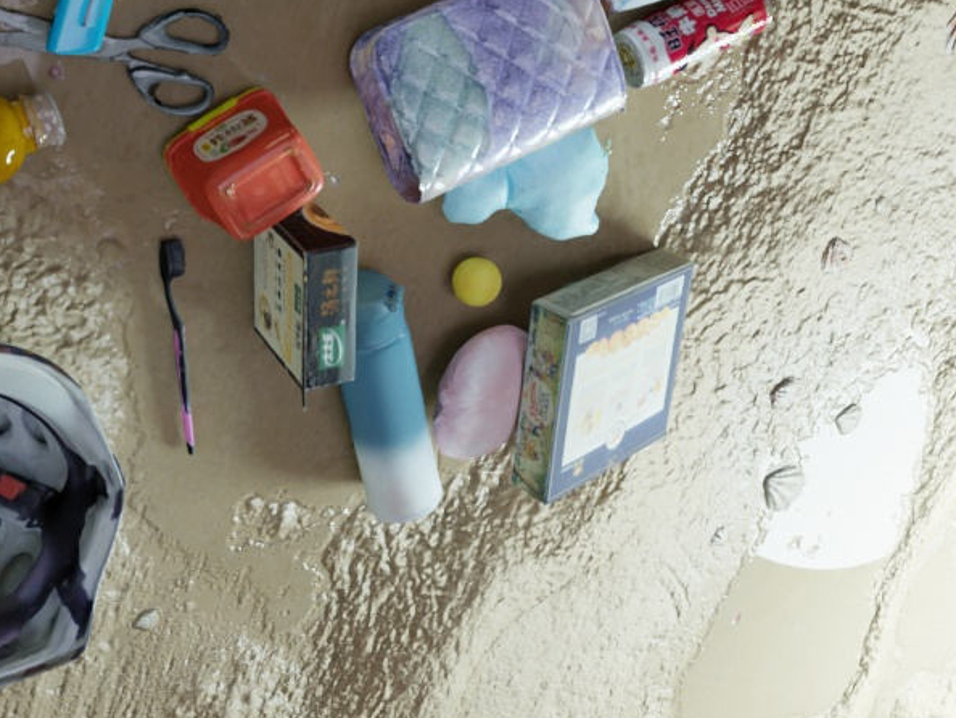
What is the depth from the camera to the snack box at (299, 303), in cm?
107.4
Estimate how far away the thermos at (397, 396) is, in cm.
118.8
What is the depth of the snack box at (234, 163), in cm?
103.9
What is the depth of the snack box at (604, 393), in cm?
128.4
